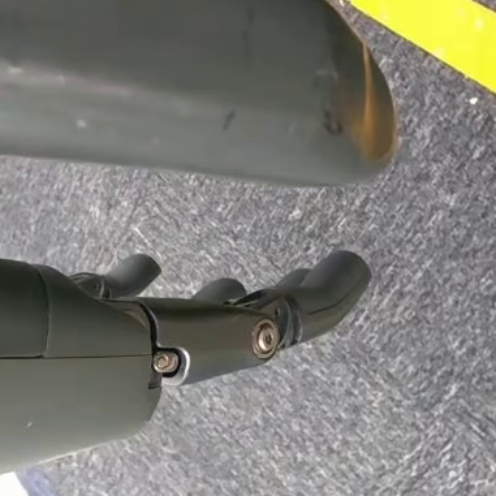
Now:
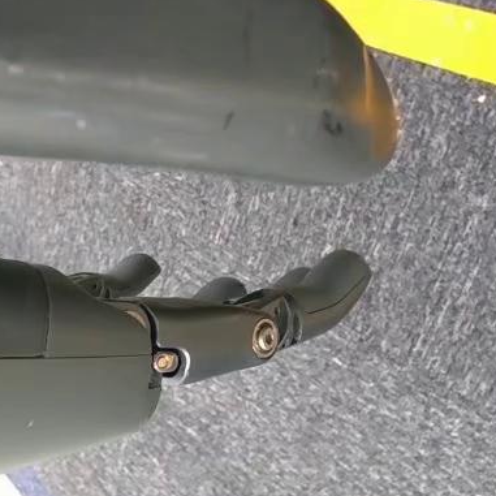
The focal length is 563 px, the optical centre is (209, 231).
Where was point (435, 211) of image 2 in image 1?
[404, 199]
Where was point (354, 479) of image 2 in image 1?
[276, 427]
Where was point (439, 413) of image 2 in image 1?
[366, 384]
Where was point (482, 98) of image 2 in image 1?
[474, 100]
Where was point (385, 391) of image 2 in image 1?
[322, 355]
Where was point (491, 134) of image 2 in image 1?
[473, 137]
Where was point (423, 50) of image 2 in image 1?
[429, 37]
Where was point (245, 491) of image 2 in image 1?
[175, 418]
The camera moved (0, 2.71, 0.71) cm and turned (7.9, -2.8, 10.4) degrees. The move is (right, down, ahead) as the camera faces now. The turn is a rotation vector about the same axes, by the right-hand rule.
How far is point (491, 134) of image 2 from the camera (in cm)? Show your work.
Match in image 1: (473, 137)
Lens distortion: small
Corrected for the turn = (473, 137) rotated by (-7.9, 2.8, -10.4) degrees = (487, 165)
Disparity in y = 165 - 134 = 31 px
Pixels from centre = 165 - 231 = -66 px
Depth = (focal length * move down - pixels from centre * move ahead) / disparity = (563 * 2.71 - (-66) * 0.71) / 31 = (1525.73 - (-46.86)) / 31 = 1572.59 / 31 = 50.7 cm
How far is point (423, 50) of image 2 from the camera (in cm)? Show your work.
Match in image 1: (429, 37)
Lens distortion: small
Corrected for the turn = (429, 37) rotated by (-7.9, 2.8, -10.4) degrees = (420, 80)
Disparity in y = 80 - 50 = 30 px
Pixels from centre = 80 - 231 = -151 px
Depth = (focal length * move down - pixels from centre * move ahead) / disparity = (563 * 2.71 - (-151) * 0.71) / 30 = (1525.73 - (-107.21)) / 30 = 1632.94 / 30 = 54.4 cm
